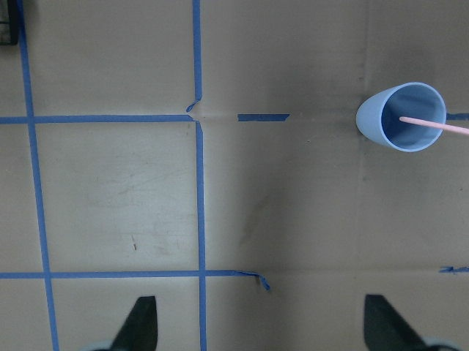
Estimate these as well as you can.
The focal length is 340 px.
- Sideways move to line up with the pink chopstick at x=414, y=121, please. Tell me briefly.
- I'd say 7.8 inches right.
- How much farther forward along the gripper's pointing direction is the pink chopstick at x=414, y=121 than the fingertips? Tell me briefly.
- That'd be 10.0 inches.
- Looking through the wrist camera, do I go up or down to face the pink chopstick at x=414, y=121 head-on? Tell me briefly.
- Up from the camera's view.
